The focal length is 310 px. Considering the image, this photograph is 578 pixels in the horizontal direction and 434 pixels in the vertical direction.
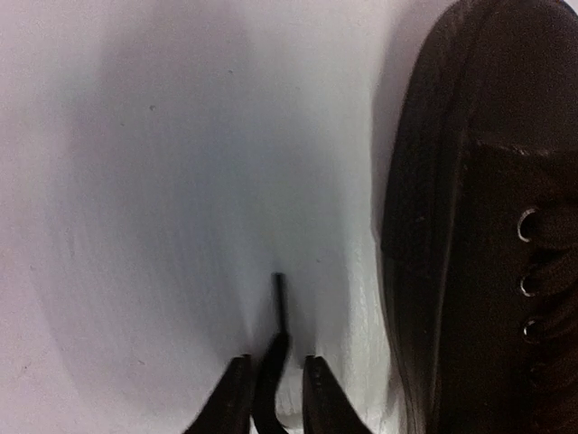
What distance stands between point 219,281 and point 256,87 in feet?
0.188

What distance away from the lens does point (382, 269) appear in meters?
0.092

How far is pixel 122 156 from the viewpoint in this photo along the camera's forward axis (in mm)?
80

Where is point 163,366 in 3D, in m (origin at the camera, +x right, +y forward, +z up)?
(-0.041, 0.091, -0.053)

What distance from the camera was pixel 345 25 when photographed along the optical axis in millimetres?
82

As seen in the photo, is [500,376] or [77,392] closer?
[500,376]

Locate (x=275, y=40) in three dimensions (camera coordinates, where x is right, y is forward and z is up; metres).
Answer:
(-0.002, 0.080, 0.050)

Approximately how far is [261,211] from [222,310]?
0.033m

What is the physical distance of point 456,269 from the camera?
0.065m

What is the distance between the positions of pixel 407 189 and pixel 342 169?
0.82 inches

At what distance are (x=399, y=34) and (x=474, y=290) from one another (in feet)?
0.263

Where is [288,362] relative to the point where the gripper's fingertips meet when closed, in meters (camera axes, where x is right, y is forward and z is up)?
(0.002, 0.002, 0.001)

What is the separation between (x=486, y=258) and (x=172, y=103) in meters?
0.092

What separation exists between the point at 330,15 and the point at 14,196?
4.67 inches

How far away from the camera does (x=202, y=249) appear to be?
8.7 centimetres

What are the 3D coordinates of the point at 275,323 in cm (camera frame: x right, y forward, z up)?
(-0.2, 9.3, -3.5)

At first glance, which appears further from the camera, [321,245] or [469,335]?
[321,245]

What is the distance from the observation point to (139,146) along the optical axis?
0.264 ft

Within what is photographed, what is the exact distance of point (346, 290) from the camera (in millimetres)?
94

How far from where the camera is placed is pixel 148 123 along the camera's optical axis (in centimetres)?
8.0

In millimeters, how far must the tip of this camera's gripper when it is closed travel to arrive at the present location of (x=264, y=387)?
11

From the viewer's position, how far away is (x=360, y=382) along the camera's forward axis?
0.101 metres

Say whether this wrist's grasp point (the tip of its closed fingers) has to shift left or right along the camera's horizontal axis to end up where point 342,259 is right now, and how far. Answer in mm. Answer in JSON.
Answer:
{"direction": "right", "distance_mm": 18}

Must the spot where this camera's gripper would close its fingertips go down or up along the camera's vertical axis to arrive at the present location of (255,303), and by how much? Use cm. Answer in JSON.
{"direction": "up", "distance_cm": 2.4}

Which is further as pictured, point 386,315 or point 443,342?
point 386,315
